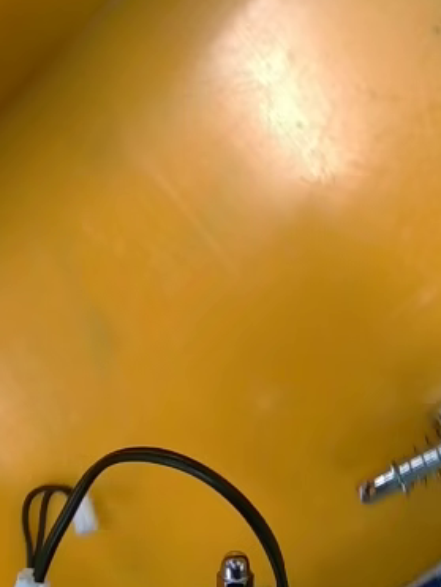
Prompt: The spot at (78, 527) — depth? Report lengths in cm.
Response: ~15.5 cm

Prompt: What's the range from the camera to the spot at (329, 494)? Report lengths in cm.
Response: ~14.4 cm

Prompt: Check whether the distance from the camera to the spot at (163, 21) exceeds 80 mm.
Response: yep

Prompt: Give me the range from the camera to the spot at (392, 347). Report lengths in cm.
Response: ~13.9 cm

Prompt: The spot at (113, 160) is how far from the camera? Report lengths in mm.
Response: ~144 mm

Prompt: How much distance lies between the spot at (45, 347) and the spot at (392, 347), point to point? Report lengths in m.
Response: ~0.082 m

